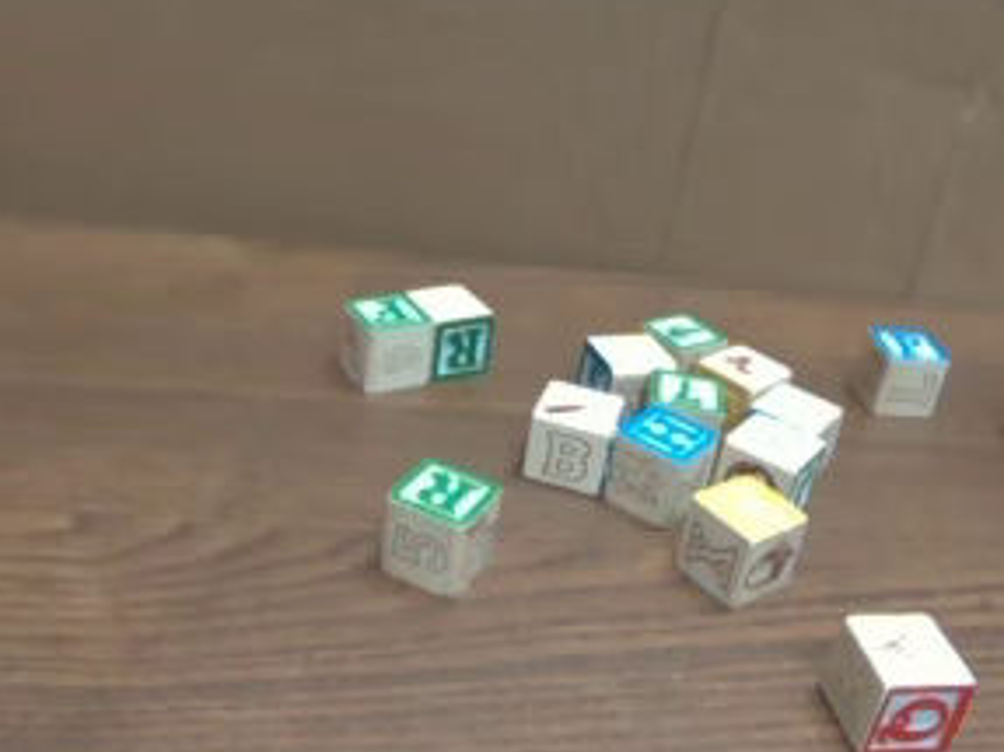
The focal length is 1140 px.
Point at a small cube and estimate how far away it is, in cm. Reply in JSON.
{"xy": [739, 543], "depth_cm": 38.0}
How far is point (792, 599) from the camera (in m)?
0.400
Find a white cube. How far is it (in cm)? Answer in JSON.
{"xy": [578, 414], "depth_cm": 42.9}
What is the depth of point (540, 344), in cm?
54.6
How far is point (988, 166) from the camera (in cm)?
61.9
